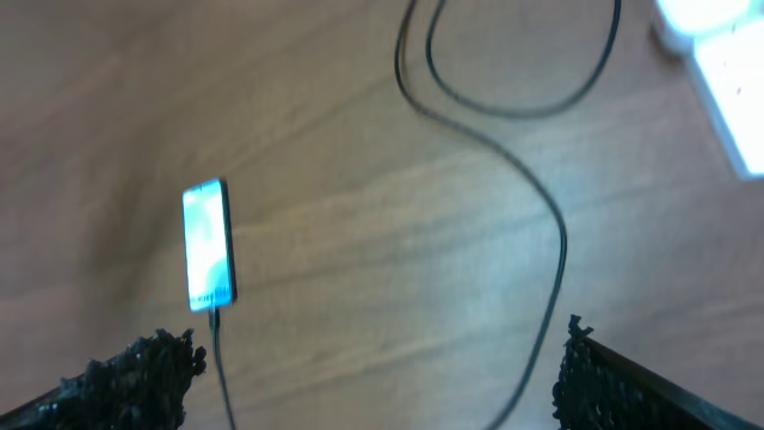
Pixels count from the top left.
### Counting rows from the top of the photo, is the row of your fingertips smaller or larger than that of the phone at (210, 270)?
The row number is larger for the fingertips.

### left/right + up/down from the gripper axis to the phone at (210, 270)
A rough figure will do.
The sideways and vertical offset from the gripper's axis to the phone at (210, 270) is 212 mm to the left and 195 mm down.

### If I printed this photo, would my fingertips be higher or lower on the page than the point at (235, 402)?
The fingertips are higher in the photo.

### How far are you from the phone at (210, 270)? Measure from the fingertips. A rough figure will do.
The fingertips are 443 mm from the phone at (210, 270).

